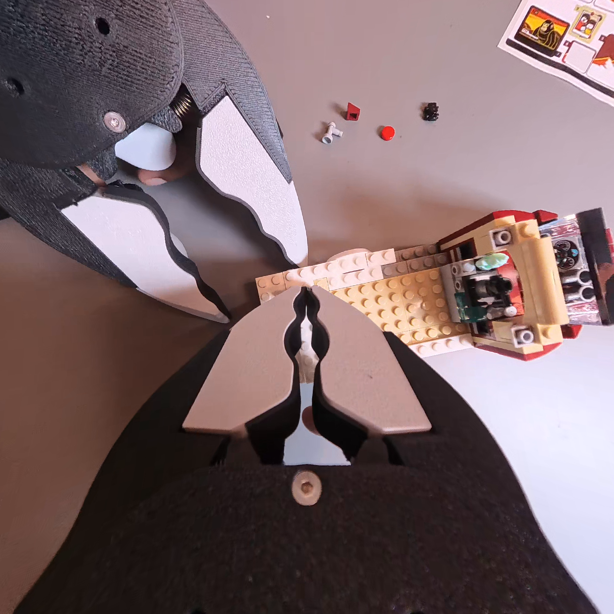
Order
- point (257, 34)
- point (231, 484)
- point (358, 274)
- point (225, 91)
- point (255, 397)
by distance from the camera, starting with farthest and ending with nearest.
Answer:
point (257, 34) → point (358, 274) → point (225, 91) → point (255, 397) → point (231, 484)

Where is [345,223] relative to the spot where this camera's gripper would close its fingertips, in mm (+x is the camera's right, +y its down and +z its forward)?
(26, -47, 25)

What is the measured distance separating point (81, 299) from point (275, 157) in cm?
16.1

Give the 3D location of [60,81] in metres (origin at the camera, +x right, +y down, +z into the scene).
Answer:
(-0.073, -0.067, 0.076)

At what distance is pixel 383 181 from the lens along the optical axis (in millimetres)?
169

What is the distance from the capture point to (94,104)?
81mm

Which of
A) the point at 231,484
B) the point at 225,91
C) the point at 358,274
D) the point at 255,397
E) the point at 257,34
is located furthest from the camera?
the point at 257,34

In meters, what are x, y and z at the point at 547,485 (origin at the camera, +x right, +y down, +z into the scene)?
(0.154, 0.115, 0.166)

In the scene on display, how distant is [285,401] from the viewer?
0.07 metres

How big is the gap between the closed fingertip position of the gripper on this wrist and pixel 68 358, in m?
0.17

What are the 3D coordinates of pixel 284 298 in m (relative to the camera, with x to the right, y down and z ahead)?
(-0.010, -0.004, 0.114)

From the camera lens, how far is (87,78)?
0.08 m

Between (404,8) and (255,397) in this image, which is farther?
(404,8)

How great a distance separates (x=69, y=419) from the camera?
0.565 feet

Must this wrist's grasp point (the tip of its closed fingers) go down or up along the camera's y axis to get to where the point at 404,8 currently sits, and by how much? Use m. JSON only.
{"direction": "up", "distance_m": 0.186}

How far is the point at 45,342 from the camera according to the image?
6.79 inches

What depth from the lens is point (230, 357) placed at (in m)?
0.09

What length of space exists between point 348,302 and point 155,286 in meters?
0.10

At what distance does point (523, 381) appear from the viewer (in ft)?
0.55

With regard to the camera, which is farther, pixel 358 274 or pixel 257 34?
pixel 257 34

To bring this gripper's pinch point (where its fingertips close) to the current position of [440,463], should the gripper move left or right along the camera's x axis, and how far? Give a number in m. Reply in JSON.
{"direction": "right", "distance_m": 0.030}

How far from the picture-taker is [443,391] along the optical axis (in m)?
0.07

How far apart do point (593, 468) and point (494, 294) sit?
0.16 meters

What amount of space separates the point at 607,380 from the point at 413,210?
0.541 feet

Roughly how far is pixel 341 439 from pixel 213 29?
0.445 ft

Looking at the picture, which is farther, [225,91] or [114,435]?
[114,435]
